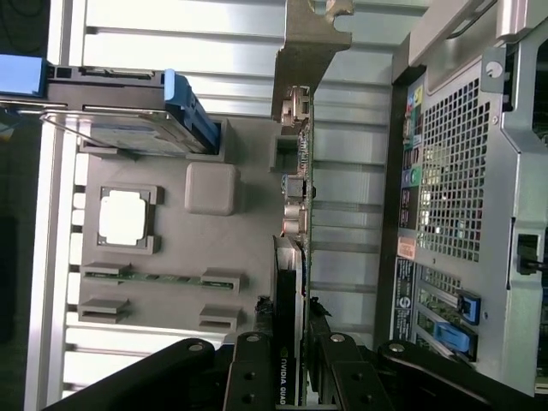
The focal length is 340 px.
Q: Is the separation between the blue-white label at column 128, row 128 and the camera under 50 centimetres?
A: yes
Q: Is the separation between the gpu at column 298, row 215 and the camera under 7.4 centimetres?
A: no
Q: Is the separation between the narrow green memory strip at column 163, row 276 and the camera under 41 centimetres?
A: yes
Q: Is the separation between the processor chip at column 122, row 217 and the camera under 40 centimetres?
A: yes
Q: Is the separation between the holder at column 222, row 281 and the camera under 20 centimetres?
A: no
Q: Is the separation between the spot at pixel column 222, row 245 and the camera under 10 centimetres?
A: no
